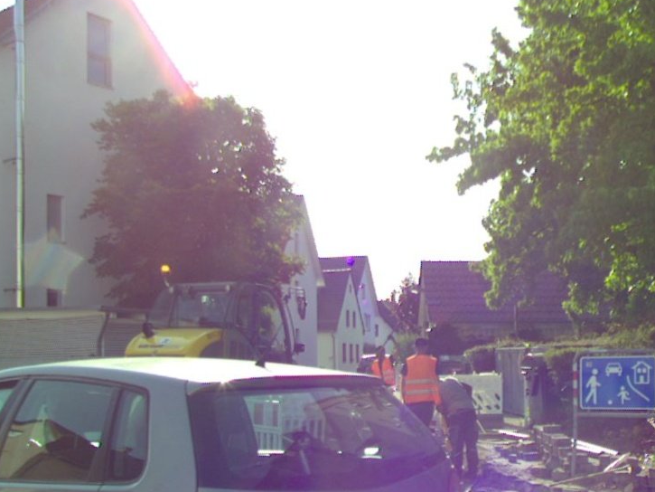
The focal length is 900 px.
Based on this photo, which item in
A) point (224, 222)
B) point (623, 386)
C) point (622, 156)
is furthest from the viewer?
point (224, 222)

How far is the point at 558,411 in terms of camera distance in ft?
51.1

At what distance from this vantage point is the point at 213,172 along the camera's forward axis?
2605 centimetres

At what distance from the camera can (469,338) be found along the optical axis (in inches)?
1139

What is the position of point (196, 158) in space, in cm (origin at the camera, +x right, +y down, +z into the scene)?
(-369, -238, 2641)

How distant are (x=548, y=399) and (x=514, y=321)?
13.3 metres

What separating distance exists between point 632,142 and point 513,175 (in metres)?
1.93

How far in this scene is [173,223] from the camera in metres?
25.3

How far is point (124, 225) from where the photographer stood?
84.0ft

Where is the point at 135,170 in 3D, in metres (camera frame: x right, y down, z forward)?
(-5.41, -2.05, 26.43)

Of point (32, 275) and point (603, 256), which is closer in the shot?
point (603, 256)

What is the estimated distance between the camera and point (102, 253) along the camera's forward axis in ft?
84.3

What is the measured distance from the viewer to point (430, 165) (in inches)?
681

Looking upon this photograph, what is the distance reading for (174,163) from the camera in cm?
2588

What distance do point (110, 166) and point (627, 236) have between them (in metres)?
18.8

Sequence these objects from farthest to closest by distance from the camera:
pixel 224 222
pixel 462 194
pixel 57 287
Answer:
pixel 57 287
pixel 224 222
pixel 462 194

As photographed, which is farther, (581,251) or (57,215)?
(57,215)

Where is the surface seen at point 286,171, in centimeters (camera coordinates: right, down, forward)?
(-120, -221, 2841)

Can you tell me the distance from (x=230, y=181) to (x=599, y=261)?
14906 mm

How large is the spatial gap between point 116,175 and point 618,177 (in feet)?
59.2

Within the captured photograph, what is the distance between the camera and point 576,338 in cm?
2895

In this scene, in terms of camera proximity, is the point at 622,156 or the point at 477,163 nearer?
the point at 622,156

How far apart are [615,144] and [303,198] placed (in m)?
15.6
